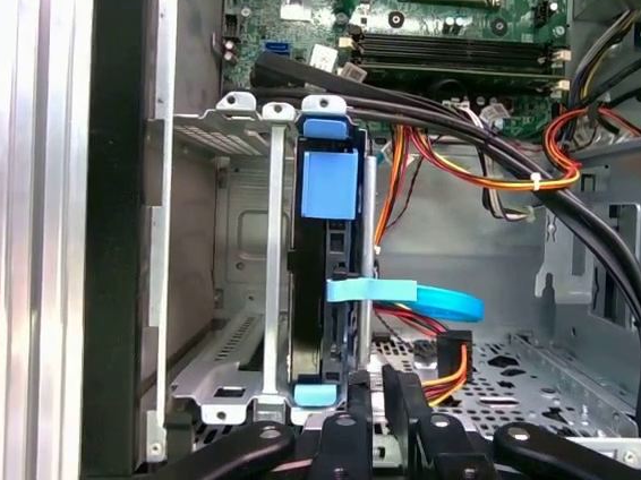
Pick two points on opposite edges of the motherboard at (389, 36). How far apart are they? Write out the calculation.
Physical size: about 24.4 cm
Opposite edges: (223, 36), (566, 36)
Size in pixels = 566 - 223 = 343 px
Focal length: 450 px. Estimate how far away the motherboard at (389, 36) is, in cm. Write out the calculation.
Depth = focal length * physical size / size in pixels = 450 * 24.4 / 343 = 32.0 cm
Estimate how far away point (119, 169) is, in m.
0.156
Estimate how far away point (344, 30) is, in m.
0.315
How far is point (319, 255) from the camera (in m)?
0.180
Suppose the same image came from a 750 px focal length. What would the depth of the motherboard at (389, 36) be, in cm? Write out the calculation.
Depth = focal length * physical size / size in pixels = 750 * 24.4 / 343 = 53.4 cm
